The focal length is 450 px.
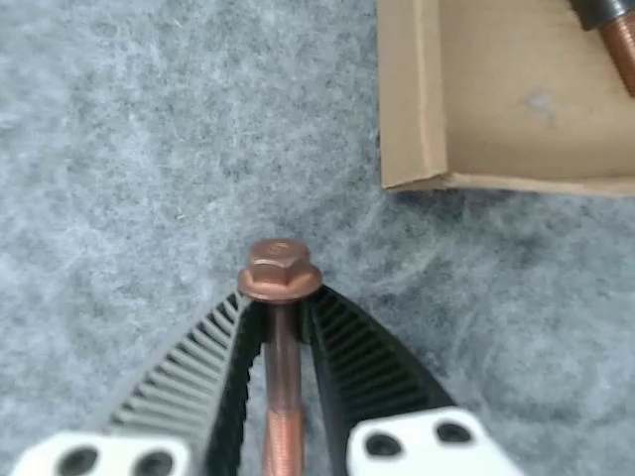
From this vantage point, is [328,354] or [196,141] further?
[196,141]

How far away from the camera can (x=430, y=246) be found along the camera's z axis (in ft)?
0.483

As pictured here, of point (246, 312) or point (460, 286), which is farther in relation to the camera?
point (460, 286)

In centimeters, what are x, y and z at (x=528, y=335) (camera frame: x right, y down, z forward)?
(7.2, 3.3, 15.3)

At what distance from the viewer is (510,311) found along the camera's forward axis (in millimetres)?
152

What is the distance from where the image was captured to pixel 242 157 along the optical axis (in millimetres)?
140

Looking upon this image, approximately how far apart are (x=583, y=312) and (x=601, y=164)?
5.2 cm

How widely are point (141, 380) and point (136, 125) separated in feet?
0.263

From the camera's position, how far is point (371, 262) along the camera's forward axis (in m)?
0.145

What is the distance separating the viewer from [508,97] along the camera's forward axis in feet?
0.496

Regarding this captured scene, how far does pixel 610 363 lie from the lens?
0.519ft

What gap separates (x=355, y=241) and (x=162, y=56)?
3.25 inches

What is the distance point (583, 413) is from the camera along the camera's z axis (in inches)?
6.19

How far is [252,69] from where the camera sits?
0.462ft

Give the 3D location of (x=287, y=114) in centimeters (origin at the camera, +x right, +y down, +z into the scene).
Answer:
(-1.0, -4.0, 14.2)

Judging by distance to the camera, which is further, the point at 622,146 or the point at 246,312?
the point at 622,146

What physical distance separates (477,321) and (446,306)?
1.2cm

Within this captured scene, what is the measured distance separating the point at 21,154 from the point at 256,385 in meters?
0.098

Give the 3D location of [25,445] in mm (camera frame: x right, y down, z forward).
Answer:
(-87, 62, 133)

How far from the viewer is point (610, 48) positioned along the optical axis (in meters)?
0.152

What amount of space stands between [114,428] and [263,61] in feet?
0.364
